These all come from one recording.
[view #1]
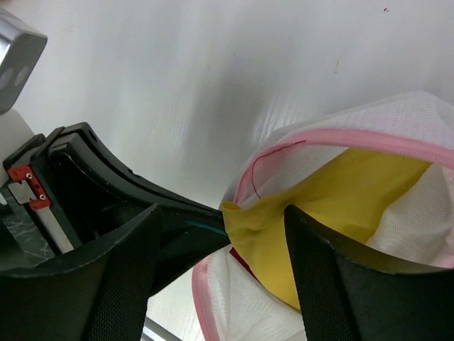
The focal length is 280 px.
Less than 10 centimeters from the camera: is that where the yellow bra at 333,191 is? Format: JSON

{"value": false}

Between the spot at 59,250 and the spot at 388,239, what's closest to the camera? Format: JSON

{"value": "spot at 59,250"}

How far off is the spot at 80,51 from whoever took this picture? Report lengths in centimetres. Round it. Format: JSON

{"value_cm": 31}

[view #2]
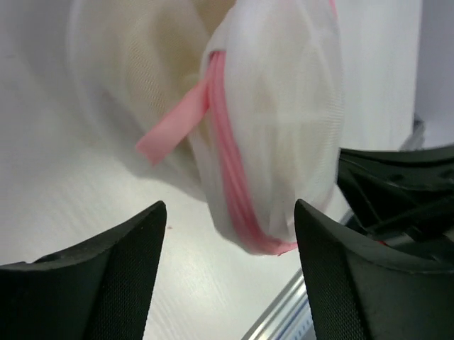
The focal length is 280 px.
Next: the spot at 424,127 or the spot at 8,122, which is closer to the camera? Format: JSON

{"value": "spot at 8,122"}

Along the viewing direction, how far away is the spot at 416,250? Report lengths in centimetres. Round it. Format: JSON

{"value_cm": 18}

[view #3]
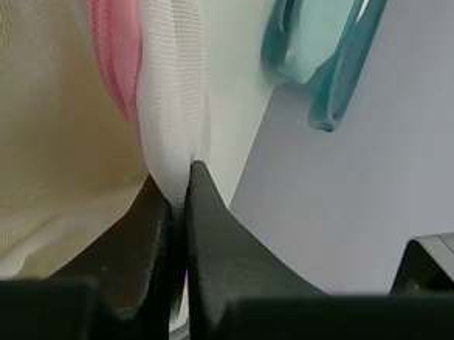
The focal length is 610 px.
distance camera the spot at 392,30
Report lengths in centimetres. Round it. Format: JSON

{"value_cm": 80}

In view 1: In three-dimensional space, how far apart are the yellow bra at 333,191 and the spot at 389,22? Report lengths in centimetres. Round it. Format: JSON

{"value_cm": 13}

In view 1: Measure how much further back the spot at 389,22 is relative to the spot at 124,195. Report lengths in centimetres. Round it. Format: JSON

{"value_cm": 6}

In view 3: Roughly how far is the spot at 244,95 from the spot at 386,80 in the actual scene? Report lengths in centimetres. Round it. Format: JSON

{"value_cm": 26}

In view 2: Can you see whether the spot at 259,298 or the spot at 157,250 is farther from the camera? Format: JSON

{"value": "spot at 259,298"}

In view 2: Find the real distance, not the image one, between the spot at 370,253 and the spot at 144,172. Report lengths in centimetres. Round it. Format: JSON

{"value_cm": 16}

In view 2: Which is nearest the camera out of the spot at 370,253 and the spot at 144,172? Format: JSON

{"value": "spot at 370,253"}

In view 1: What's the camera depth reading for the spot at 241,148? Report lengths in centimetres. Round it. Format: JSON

{"value_cm": 25}

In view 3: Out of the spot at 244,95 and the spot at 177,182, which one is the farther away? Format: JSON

{"value": "spot at 244,95"}

